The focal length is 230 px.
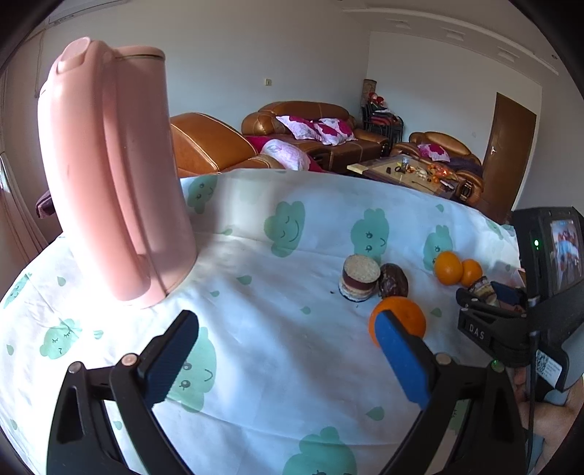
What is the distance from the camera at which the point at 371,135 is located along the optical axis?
296.3cm

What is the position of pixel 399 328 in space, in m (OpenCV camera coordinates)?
(0.052, 0.036, 0.087)

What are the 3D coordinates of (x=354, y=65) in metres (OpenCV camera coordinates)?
(1.265, -3.382, 2.925)

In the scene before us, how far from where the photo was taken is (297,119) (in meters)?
2.146

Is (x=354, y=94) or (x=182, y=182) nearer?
(x=182, y=182)

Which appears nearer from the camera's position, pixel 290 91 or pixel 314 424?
pixel 314 424

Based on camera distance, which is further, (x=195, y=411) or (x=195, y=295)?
(x=195, y=295)

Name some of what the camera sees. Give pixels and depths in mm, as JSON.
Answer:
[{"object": "table", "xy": [256, 351], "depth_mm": 151}]

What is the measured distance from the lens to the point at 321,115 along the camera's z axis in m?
2.622

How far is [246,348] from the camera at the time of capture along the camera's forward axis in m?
0.152

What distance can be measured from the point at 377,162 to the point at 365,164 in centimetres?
20.6

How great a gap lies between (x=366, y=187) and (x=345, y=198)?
0.036m

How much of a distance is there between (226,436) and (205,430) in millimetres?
14

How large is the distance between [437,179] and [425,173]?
138mm

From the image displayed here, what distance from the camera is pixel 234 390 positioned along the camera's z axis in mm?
126

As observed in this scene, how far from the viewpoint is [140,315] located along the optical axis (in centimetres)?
16.5

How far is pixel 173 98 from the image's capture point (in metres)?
1.558

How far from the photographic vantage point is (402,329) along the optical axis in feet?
0.283
